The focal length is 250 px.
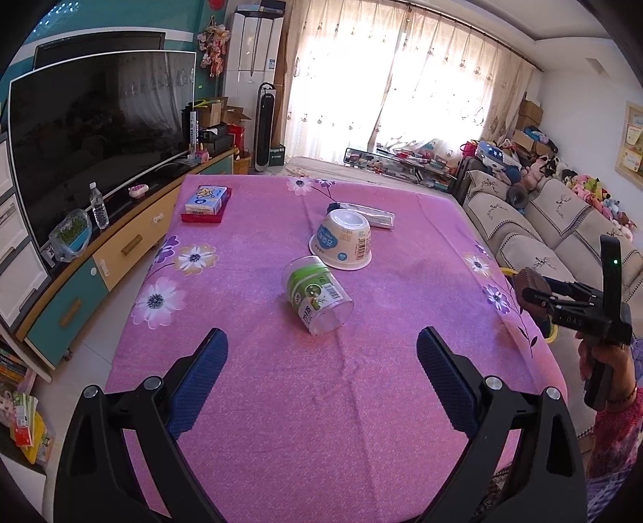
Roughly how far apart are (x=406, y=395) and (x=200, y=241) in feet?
1.077

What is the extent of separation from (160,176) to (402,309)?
5.303 feet

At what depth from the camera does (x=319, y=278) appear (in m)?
0.242

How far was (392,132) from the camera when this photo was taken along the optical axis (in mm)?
2492

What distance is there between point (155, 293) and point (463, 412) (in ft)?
0.998

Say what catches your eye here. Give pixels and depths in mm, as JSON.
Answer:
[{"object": "pink floral tablecloth", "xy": [250, 361], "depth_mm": 212}]

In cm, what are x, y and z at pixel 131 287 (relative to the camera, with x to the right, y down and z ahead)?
(-99.0, 11.5, 102.6)

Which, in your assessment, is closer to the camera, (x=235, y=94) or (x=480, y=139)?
(x=235, y=94)

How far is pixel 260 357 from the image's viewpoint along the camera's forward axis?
21.8 cm

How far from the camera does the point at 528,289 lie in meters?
0.224

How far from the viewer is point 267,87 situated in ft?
6.025

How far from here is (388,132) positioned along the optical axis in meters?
2.503

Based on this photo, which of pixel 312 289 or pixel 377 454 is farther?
pixel 312 289

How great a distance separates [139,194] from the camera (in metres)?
1.062

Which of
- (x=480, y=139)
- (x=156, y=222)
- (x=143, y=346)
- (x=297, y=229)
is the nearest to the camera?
(x=143, y=346)

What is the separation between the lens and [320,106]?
238.2 cm

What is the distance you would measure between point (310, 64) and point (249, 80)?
75.4cm

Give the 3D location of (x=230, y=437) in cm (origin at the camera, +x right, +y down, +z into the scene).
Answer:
(-7.1, 13.8, 15.4)
